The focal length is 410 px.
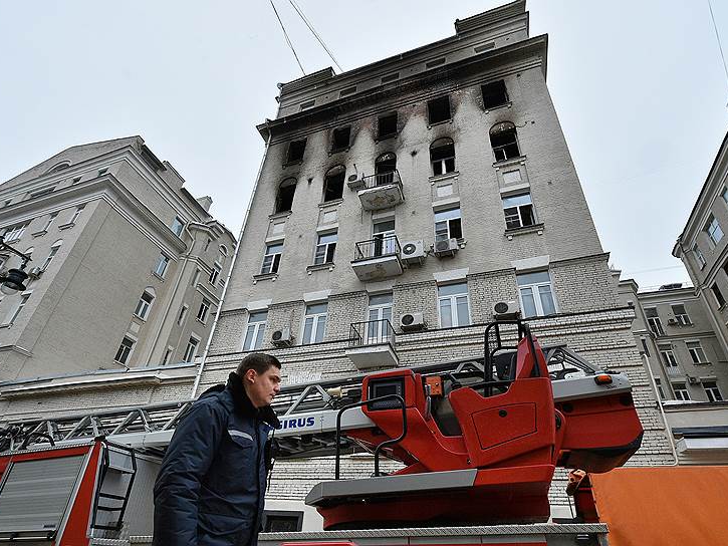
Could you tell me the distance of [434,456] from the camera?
15.1 ft

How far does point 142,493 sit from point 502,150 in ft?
51.7

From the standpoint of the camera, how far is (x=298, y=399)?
6589 mm

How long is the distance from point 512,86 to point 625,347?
12.3m

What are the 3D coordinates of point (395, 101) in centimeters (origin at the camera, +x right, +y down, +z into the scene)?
(152, -845, 2017)

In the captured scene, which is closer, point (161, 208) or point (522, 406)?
point (522, 406)

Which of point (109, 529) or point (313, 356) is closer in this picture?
point (109, 529)

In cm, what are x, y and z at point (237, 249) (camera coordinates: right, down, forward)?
(-556, -105, 1786)

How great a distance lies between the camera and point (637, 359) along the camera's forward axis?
33.2 ft

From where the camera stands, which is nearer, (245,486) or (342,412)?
(245,486)

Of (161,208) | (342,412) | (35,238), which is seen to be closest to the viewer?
(342,412)

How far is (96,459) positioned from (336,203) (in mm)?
13295

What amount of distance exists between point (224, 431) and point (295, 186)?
17.6 meters

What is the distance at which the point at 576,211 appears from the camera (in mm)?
13079

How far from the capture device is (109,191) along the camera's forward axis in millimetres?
25367

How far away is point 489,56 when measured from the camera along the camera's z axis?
18.5 metres

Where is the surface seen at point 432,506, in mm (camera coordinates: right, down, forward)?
(710, 2432, 4282)

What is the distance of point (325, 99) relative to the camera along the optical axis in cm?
2324

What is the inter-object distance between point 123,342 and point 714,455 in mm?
26405

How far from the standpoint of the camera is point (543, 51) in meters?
18.0

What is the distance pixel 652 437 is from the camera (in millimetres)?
9354

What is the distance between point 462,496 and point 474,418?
0.79 metres

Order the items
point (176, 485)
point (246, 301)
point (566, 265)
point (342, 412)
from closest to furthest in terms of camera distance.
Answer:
point (176, 485) → point (342, 412) → point (566, 265) → point (246, 301)
